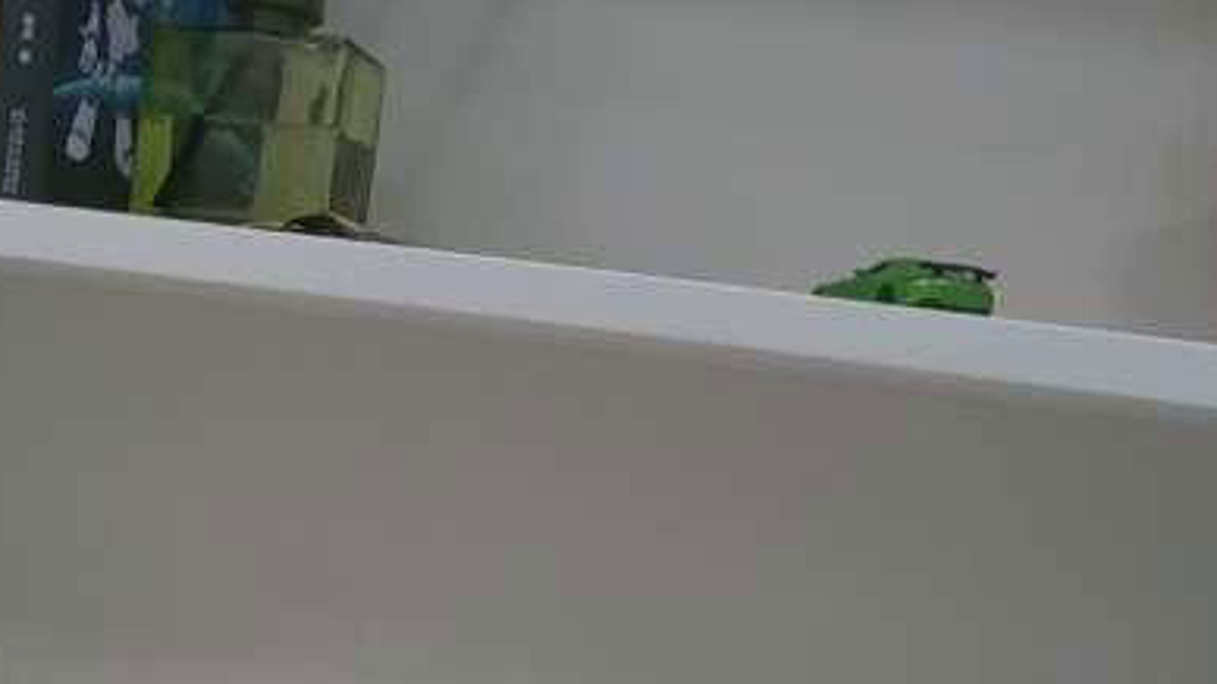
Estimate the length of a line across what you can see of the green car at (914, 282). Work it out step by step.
True span ≈ 5.3 cm
Opposite edges: (844, 275), (996, 292)
Span in pixels = sqrt((996 - 844)^2 + (292 - 275)^2) = 153 px
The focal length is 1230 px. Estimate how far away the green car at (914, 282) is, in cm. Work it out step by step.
Depth = focal length * true span / span in pixels = 1230 * 5.3 / 153 = 42.6 cm
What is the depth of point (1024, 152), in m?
0.57
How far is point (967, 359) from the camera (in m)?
0.35
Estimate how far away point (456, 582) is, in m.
0.62
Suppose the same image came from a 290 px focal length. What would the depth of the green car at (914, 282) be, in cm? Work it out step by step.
Depth = focal length * true span / span in pixels = 290 * 5.3 / 153 = 10.0 cm
